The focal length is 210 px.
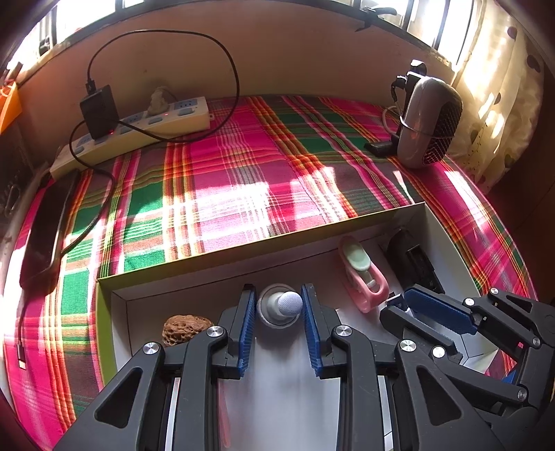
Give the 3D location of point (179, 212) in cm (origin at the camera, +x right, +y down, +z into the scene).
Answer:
(-8.0, -1.9, 16.1)

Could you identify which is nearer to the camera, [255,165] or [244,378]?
[244,378]

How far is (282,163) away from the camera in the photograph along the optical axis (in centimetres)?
21.1

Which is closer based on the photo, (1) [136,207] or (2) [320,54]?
(1) [136,207]

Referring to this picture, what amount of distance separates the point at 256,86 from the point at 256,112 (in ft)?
0.31

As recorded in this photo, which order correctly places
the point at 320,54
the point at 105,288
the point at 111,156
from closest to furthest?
the point at 105,288, the point at 111,156, the point at 320,54

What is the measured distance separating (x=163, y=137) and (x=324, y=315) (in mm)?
262

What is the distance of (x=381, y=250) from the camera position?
158 millimetres

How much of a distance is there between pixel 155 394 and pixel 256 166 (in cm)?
20.1

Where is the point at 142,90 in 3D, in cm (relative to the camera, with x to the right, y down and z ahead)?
(-22.8, -24.5, 24.3)

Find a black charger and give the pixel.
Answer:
(99, 111)

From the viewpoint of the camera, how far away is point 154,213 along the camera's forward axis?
0.16 metres

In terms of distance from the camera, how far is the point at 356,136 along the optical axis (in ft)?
0.90

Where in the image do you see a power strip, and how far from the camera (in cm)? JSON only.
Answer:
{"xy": [168, 128], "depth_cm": 21.5}

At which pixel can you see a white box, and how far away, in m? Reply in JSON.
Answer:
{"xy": [382, 217], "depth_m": 0.140}

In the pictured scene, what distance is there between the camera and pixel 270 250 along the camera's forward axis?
0.401 ft

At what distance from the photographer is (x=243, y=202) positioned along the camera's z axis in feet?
0.57

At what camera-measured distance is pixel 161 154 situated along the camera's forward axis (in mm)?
208

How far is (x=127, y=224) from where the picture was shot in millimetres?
149

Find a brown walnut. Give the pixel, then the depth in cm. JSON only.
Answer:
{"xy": [186, 326], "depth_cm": 9.0}

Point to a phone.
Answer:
[45,229]

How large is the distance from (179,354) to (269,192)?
146 millimetres
